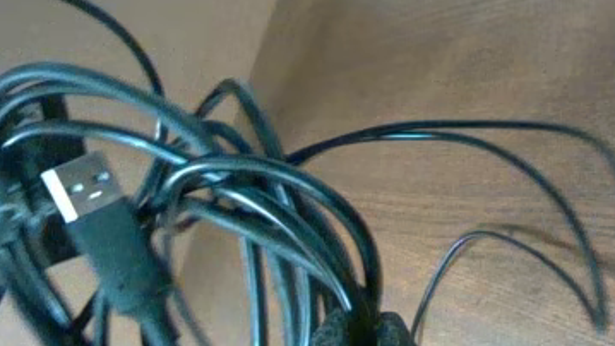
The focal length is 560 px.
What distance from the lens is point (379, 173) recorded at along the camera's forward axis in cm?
46.4

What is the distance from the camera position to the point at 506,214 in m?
0.316

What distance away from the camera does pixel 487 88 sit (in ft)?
1.207

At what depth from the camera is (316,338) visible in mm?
82

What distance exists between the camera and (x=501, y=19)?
0.377 m

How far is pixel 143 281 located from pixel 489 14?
33.6 centimetres

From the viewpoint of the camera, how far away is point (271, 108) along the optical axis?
2.607 ft

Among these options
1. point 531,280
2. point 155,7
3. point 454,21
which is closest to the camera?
point 531,280

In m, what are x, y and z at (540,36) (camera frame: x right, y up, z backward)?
(0.148, 0.086, -0.334)

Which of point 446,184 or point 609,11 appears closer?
point 609,11

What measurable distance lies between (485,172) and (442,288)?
7.8 cm

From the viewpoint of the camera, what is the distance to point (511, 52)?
0.356m

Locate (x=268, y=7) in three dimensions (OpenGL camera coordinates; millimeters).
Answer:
(-65, 283, -949)

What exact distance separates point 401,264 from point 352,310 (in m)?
0.313

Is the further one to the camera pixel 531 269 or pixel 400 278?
pixel 400 278

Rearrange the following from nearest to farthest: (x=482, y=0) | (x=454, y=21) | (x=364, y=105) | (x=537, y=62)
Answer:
(x=537, y=62)
(x=482, y=0)
(x=454, y=21)
(x=364, y=105)

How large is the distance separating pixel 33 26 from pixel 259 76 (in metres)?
0.328

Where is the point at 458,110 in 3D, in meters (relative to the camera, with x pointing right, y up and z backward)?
(0.109, 0.045, -0.390)

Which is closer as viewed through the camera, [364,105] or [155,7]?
[364,105]

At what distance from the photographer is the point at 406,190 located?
1.373 feet

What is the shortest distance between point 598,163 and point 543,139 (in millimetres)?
43

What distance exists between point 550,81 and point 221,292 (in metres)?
0.523

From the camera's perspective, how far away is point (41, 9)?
833mm
